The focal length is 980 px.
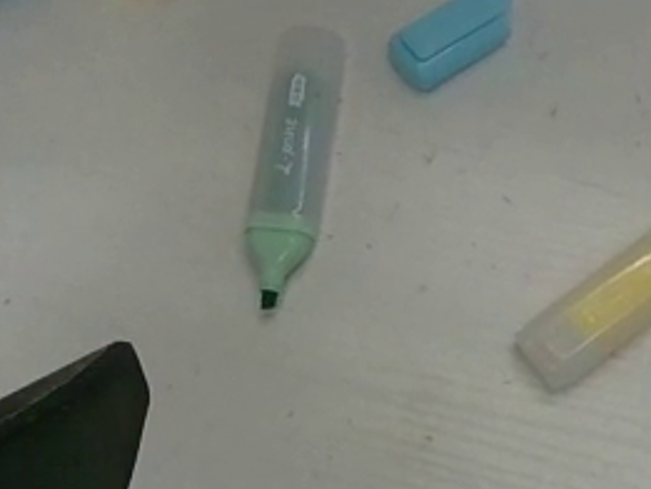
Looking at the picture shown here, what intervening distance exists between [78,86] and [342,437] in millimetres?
163

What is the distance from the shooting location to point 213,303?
0.334 meters

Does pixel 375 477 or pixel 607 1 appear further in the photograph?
pixel 607 1

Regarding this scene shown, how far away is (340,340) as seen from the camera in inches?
12.73

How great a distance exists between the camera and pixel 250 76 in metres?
0.363

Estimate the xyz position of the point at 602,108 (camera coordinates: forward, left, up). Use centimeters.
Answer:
(34.1, -9.9, 4.8)

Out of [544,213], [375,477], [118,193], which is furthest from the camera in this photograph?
[118,193]

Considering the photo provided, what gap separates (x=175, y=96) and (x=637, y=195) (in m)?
0.169

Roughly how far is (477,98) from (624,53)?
0.057 meters

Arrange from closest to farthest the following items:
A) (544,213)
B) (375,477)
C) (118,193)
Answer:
(375,477), (544,213), (118,193)

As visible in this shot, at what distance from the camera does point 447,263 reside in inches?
12.91

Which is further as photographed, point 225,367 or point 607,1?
point 607,1

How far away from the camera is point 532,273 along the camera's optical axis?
12.70 inches

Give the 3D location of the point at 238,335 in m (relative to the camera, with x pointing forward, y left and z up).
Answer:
(0.329, 0.028, -0.030)

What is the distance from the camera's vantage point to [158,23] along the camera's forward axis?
376 millimetres

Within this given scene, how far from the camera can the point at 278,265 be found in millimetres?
325

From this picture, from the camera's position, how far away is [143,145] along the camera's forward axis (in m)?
0.358

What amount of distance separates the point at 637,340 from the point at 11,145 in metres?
0.230

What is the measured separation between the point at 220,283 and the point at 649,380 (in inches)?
5.74

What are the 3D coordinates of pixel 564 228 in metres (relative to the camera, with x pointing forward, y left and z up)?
(0.327, -0.082, 0.006)

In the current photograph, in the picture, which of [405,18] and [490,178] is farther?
[405,18]

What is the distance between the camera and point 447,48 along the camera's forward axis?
1.117ft
